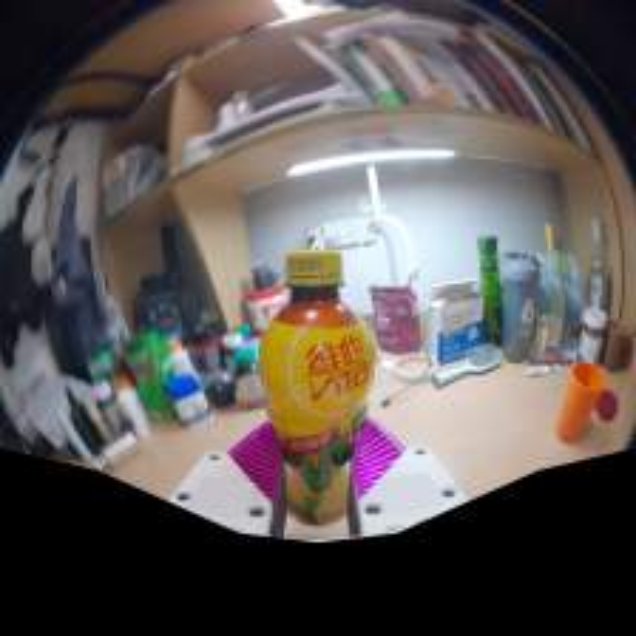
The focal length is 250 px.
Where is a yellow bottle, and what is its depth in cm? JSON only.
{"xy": [316, 362], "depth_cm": 8.5}
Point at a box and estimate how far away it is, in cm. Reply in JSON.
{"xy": [455, 313], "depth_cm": 43.7}
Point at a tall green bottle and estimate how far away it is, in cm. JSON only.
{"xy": [489, 259], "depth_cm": 42.9}
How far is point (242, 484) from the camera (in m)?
0.072
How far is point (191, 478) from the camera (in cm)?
6.9
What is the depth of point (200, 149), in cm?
33.4
